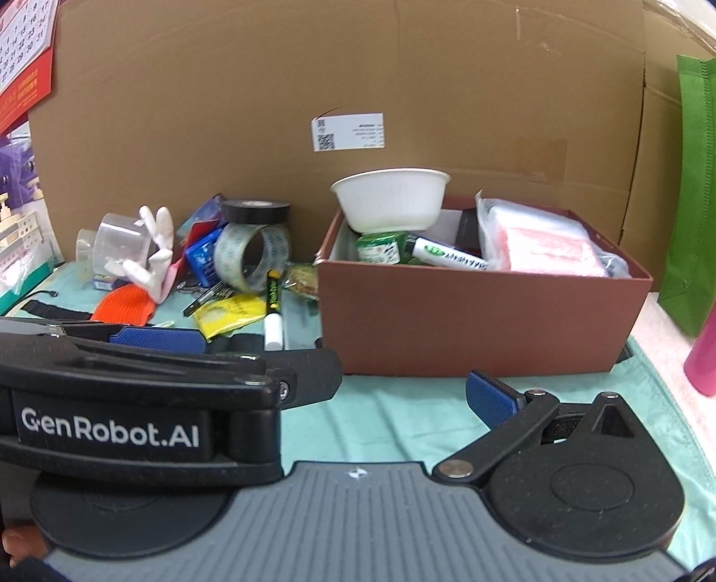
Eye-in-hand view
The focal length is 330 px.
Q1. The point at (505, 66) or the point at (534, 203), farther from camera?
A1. The point at (534, 203).

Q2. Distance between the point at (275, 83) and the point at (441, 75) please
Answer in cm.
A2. About 17.9 cm.

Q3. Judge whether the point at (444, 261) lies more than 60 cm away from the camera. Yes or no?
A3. No.

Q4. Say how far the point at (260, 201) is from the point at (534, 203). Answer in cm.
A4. About 32.5 cm.

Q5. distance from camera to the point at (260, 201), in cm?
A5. About 38.3 cm.

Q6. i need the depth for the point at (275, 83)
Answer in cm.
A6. About 30.0 cm.

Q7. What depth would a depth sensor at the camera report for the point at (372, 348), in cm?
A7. About 25.7 cm.

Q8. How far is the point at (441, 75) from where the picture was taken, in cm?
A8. About 27.8 cm.

